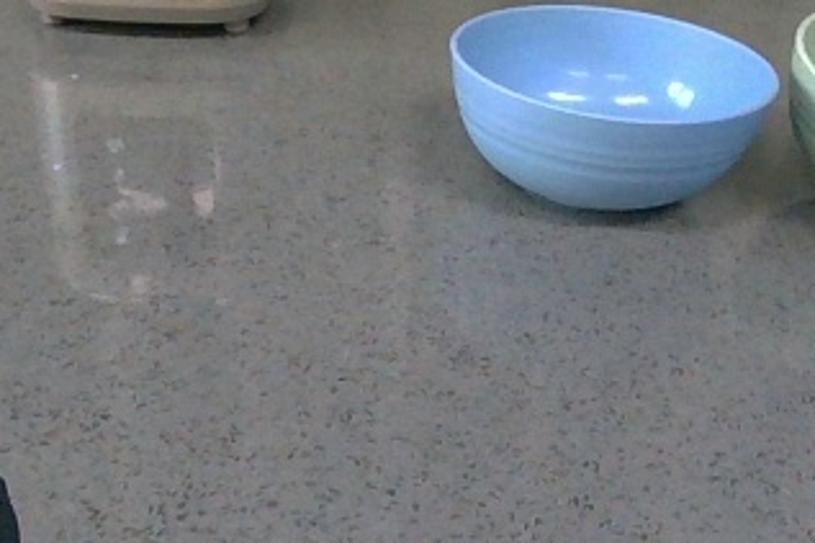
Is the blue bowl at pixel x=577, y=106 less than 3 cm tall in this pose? no
